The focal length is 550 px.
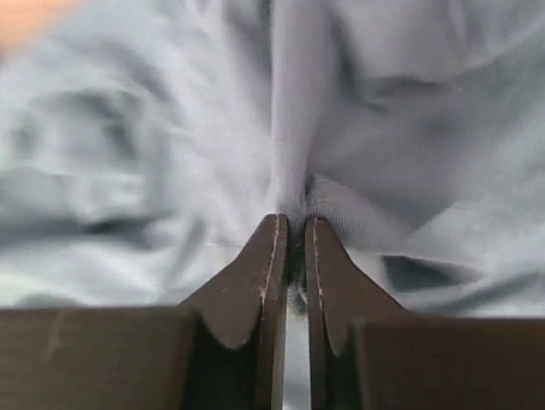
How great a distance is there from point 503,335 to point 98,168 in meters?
0.24

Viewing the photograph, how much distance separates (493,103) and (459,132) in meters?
0.01

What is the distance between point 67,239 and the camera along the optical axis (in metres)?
0.28

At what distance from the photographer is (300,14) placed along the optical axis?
18.7 centimetres

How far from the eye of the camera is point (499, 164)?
195 millimetres

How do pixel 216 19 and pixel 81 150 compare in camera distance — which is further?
pixel 81 150

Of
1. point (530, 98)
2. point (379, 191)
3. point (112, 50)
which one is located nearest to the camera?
point (530, 98)

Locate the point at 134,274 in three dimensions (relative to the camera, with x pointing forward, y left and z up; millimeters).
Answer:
(265, 64, -32)

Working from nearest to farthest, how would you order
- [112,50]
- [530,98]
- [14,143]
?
1. [530,98]
2. [112,50]
3. [14,143]

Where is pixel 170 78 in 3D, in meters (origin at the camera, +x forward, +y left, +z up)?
(0.232, 0.043, 0.053)

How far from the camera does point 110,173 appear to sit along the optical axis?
259 mm

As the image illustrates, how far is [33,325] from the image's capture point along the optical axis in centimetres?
3.6

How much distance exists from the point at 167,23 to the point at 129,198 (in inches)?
3.27

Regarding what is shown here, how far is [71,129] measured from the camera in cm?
25.4

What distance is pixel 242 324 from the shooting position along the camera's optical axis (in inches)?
3.05

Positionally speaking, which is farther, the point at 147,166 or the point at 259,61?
the point at 147,166

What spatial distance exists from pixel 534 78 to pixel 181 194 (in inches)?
5.96

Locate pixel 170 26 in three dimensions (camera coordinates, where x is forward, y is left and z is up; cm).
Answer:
(22.3, 4.2, 7.3)

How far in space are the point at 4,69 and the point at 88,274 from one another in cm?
10.3

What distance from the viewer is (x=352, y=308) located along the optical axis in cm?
8.5

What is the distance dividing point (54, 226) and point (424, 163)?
185 mm

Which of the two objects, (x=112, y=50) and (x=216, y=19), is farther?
(x=112, y=50)

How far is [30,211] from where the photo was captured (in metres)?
0.28
